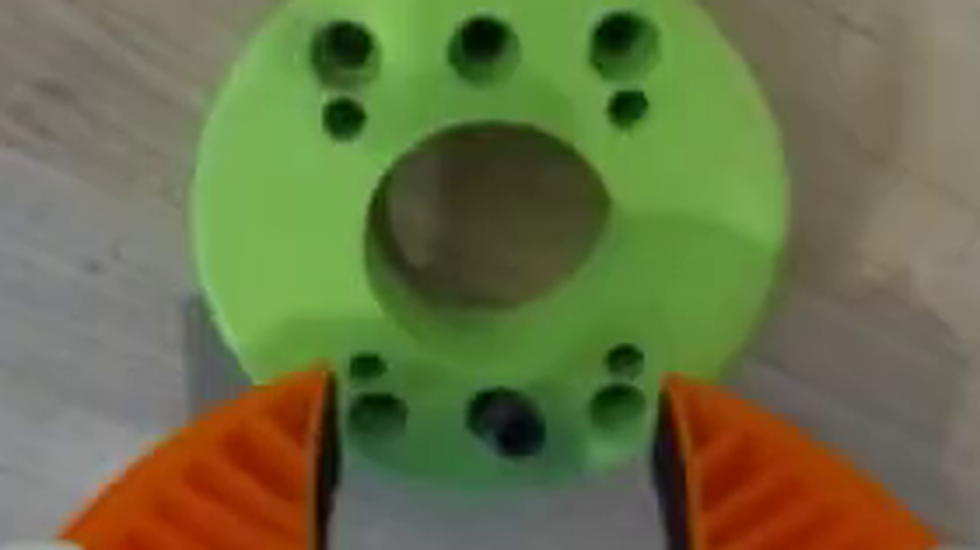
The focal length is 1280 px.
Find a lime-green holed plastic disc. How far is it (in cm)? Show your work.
Pixel: (498, 22)
Edge pixels: (263, 29), (716, 370)
Size in pixels = √((716 − 263)² + (370 − 29)²) = 567 px
True size ≈ 8.9 cm
Depth = focal length × true size / size in pixels = 1280 × 8.9 / 567 = 20.1 cm
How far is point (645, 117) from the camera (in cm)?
18.9
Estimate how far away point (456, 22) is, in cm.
18.2
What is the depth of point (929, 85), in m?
0.207
